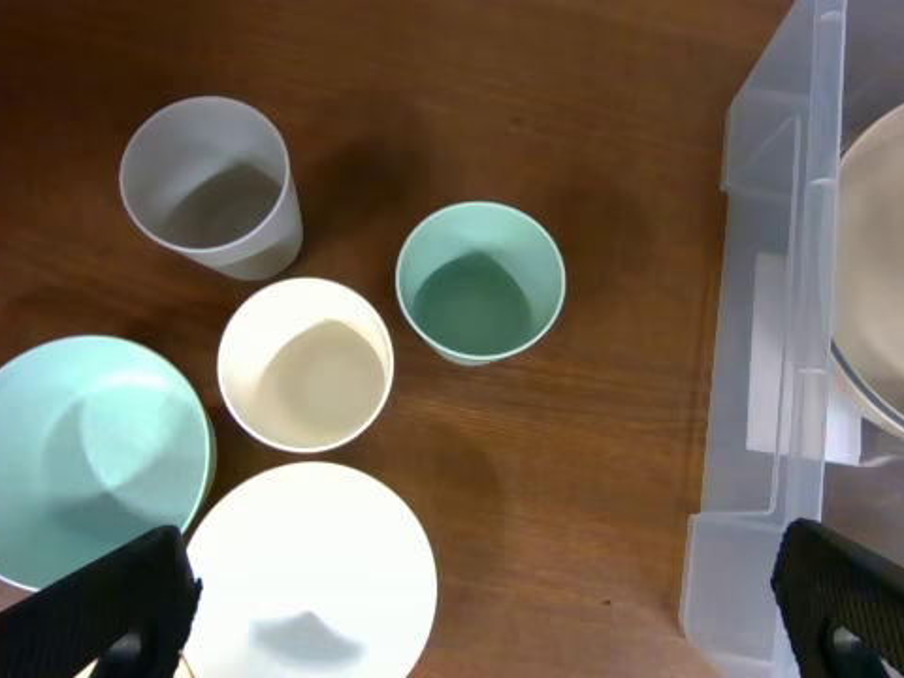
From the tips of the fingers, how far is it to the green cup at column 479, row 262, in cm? approximately 27.0 cm
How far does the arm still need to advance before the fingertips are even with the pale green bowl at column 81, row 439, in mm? approximately 201 mm
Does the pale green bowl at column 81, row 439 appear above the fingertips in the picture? yes
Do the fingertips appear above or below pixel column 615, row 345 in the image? below
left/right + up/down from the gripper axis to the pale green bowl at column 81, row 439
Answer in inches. left by 8.8 in; down by 4.8 in
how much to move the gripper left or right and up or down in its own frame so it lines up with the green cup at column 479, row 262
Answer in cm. left by 0.7 cm; down by 4.3 cm
